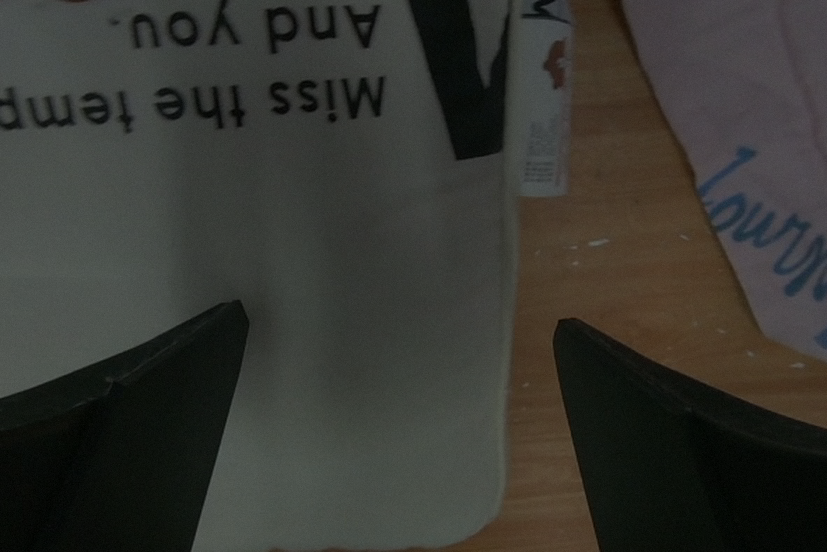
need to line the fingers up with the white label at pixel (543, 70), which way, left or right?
Right.
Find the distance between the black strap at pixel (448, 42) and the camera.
0.137 metres.
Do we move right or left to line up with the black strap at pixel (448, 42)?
Right.
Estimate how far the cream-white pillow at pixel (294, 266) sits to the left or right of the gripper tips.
Left by 0.029 metres.
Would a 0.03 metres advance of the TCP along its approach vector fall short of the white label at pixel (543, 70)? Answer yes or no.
Yes.
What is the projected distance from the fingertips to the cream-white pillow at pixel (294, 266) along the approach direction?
0.012 metres.
